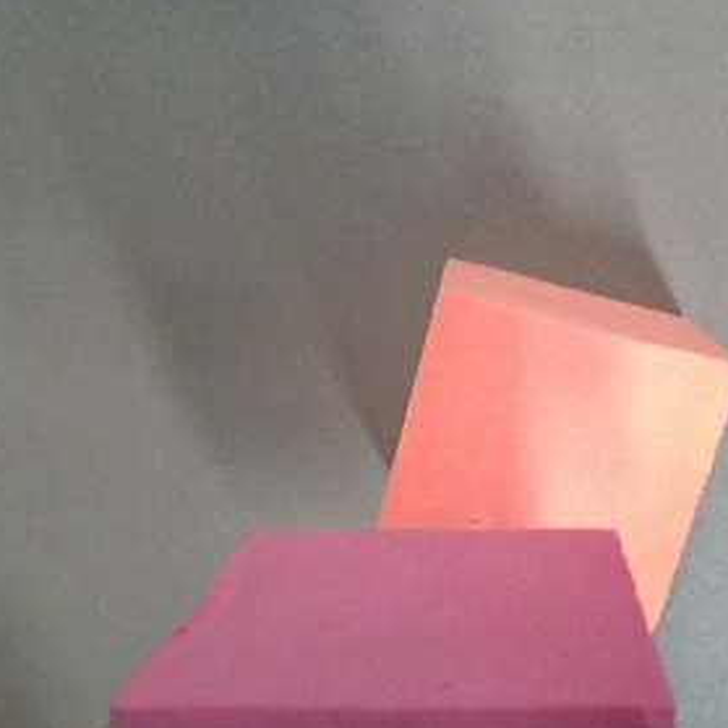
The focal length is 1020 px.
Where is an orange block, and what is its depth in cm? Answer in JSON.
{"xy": [570, 410], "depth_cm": 19.8}
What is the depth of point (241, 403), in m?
0.26
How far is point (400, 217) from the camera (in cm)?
24.7
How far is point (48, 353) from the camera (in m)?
0.25
